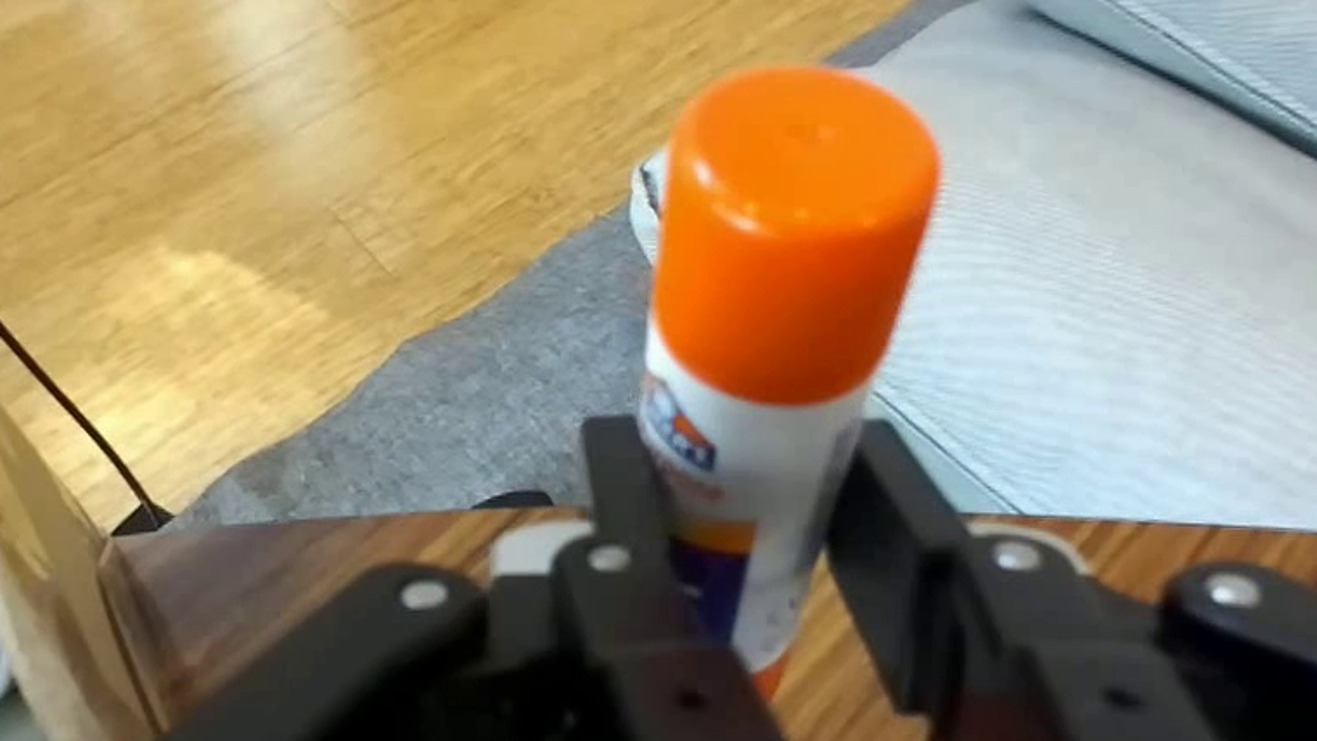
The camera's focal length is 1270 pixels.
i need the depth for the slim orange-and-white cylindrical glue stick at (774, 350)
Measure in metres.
It's roughly 0.132 metres from the lens.
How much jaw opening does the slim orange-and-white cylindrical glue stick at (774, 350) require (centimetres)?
Probably around 2.6 centimetres.
